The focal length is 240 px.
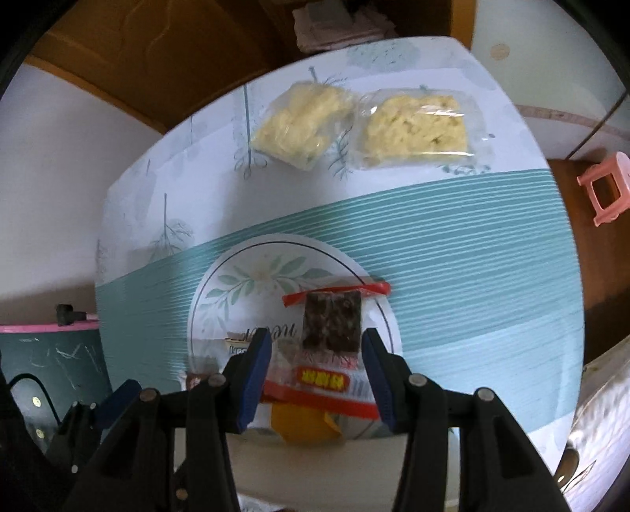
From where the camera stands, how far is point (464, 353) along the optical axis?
14.4cm

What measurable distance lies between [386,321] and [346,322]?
3.5 centimetres

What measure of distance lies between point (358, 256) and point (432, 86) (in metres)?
0.187

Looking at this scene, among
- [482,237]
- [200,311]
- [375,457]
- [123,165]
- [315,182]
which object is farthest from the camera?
[123,165]

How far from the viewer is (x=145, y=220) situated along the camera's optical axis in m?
0.260

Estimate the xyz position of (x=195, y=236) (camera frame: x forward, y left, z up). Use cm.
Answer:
(22.4, 12.4, 3.5)

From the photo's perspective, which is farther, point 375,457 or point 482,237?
point 482,237

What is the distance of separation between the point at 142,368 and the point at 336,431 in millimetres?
272

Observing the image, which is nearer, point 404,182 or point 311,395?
point 311,395

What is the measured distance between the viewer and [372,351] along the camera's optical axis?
94mm

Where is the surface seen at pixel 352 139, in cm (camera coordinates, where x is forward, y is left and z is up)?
(18.1, -3.1, 11.2)

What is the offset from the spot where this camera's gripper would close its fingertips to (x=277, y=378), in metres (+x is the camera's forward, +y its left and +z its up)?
(0.019, 0.026, -0.035)

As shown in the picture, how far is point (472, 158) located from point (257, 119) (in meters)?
0.212

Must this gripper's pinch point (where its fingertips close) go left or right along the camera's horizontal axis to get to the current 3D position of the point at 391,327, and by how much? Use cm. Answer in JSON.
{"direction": "right", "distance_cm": 5.3}

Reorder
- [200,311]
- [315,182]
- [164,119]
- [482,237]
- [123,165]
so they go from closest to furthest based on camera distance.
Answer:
[482,237]
[315,182]
[200,311]
[123,165]
[164,119]

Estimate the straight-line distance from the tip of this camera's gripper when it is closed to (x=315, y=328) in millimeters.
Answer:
23

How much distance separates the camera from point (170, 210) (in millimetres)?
243

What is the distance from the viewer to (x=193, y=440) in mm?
48

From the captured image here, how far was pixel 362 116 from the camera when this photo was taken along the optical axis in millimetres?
151

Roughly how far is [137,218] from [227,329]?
22.6 centimetres

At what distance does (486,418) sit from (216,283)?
0.719ft

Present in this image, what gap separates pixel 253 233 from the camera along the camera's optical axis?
7.96 inches

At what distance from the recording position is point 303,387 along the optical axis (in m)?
0.139

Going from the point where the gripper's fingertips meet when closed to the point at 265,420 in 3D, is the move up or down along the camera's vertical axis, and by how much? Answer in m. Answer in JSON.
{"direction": "down", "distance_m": 0.075}

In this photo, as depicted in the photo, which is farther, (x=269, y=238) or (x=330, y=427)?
(x=269, y=238)

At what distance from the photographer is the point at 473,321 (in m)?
0.144

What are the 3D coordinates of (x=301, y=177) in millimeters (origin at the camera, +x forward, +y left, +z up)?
(193, 12, 79)
